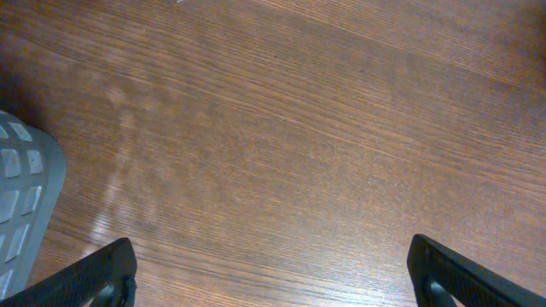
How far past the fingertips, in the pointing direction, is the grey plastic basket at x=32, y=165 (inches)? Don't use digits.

Four inches

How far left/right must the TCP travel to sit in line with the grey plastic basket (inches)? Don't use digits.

Left: seven inches

